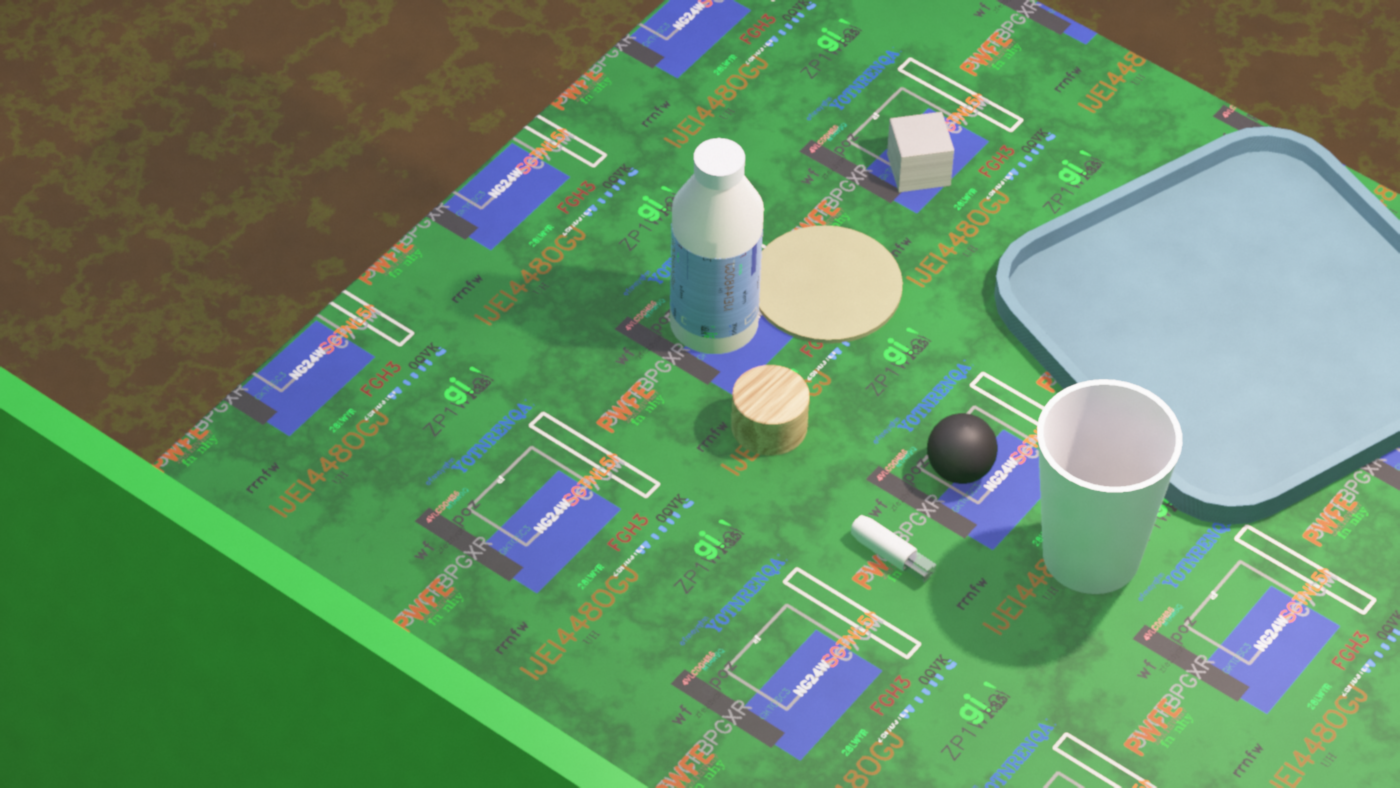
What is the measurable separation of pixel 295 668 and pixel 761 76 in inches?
29.41

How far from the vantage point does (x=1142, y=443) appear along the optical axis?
7.846 feet

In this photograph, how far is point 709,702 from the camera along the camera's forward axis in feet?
7.74

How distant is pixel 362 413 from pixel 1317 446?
583 mm

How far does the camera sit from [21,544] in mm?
2188

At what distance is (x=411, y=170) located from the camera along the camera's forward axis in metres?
3.78

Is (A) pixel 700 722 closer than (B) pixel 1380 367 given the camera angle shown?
Yes

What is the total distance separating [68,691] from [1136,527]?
0.62 m

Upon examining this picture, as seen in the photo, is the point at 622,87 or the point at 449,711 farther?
the point at 622,87

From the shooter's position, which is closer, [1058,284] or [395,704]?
[395,704]

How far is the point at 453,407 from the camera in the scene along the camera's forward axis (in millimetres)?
2498

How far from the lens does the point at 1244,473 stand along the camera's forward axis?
247.3 cm

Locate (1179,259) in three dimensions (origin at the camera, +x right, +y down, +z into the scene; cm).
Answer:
(30.3, -8.5, 258.3)

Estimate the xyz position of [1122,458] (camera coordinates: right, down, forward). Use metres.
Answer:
(0.249, 0.038, 2.409)

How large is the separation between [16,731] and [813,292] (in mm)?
569

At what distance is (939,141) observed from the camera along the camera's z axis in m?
2.60

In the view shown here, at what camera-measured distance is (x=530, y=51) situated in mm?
3879
